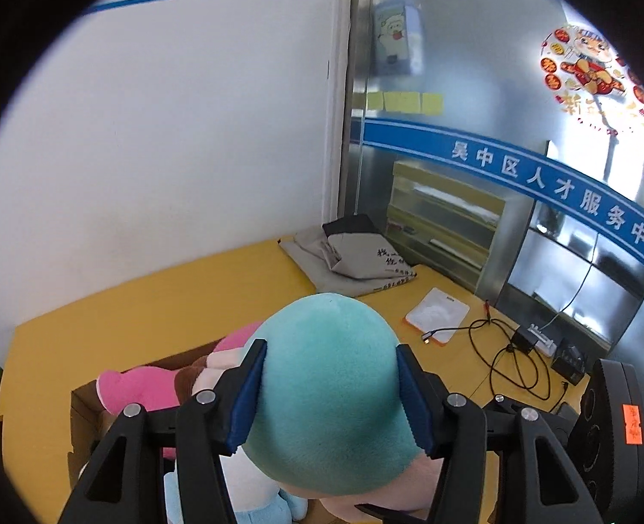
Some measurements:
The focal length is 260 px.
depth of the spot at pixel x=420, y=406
In camera coordinates, the spot at pixel x=420, y=406 has a depth of 74 mm.
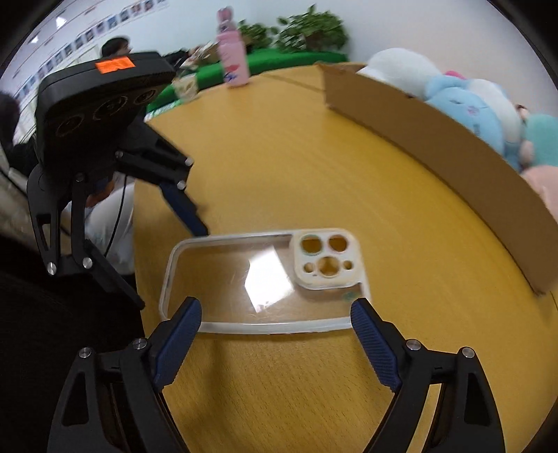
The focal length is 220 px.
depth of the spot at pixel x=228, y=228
In camera coordinates, the spot at pixel x=228, y=228 has a depth of 187 mm.
